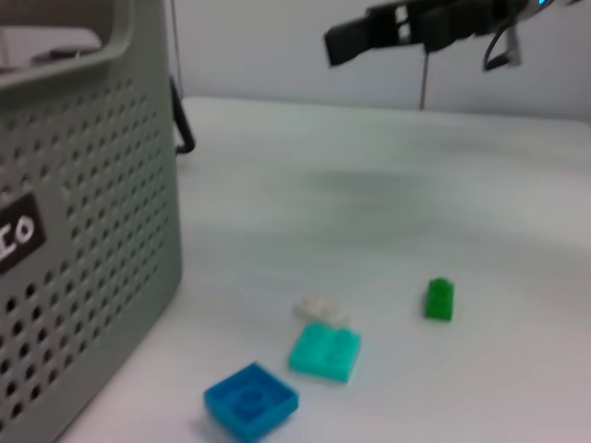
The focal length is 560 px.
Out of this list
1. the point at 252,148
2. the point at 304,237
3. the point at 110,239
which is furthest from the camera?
the point at 252,148

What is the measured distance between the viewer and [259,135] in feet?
2.322

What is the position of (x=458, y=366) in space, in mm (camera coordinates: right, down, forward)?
(89, 75, 298)

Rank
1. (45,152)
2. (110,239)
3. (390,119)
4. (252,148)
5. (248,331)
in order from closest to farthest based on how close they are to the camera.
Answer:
(45,152) → (110,239) → (248,331) → (252,148) → (390,119)

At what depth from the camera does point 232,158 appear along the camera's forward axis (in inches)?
24.48

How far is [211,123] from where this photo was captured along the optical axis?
761 mm

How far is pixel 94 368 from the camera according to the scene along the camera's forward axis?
0.856 ft

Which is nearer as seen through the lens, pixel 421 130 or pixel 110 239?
pixel 110 239

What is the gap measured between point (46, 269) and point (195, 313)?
135 millimetres

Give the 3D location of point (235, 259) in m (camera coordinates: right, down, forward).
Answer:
(-0.039, 0.025, 0.408)

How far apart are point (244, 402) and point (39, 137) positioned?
0.470ft

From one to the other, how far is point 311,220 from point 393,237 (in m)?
0.071

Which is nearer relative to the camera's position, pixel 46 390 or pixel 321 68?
pixel 46 390

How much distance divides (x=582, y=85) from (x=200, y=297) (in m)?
0.644

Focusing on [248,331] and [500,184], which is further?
[500,184]

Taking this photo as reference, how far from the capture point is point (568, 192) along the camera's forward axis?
528 mm

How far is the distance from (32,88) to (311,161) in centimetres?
43.1

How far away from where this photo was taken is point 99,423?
0.262 m

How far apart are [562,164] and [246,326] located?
0.432 meters

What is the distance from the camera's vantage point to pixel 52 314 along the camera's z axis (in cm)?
22.5

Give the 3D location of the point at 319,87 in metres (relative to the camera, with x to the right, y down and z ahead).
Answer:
(0.047, -0.212, 0.866)

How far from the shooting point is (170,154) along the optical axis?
0.319m

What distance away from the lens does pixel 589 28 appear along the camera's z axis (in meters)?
0.730
